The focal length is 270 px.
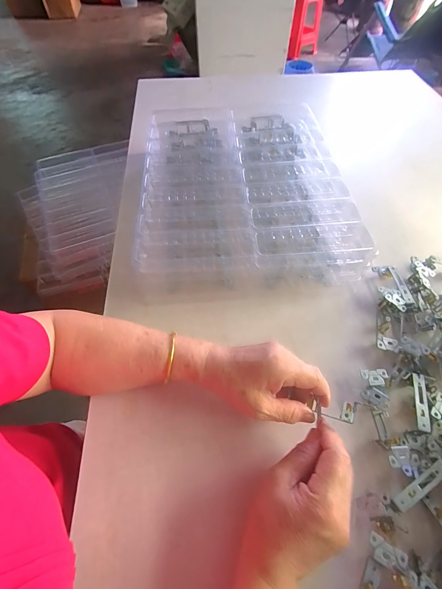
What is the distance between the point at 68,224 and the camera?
0.750 meters

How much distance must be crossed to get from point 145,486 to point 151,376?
0.391 ft

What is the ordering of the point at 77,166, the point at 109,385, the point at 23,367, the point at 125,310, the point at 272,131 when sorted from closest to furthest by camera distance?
the point at 23,367 < the point at 109,385 < the point at 125,310 < the point at 272,131 < the point at 77,166

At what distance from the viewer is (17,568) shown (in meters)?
0.181

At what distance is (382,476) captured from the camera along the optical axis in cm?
31.3

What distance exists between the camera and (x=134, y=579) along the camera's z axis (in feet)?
0.876

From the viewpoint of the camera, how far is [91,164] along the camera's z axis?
36.75 inches

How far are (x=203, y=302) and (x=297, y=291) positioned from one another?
0.503ft

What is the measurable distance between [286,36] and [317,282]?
6.493 ft

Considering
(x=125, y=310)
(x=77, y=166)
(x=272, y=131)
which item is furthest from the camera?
(x=77, y=166)

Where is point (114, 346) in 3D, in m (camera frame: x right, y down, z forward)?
(-0.128, 0.062, 0.329)

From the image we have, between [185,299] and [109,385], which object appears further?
[185,299]

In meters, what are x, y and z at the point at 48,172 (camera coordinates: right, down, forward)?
(-0.552, -0.391, 0.876)

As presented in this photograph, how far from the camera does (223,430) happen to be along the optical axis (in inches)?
13.27

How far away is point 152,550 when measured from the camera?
0.278 metres

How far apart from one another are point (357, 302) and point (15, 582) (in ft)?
1.537

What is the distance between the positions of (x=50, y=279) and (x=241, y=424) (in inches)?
28.52

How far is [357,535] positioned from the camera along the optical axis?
0.922ft

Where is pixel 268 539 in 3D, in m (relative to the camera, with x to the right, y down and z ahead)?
(0.041, 0.211, 0.236)

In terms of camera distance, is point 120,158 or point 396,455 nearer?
point 396,455

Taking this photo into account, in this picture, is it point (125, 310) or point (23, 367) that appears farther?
point (125, 310)

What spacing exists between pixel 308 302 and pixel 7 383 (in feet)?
1.304

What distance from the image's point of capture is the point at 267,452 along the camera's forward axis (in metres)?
0.316
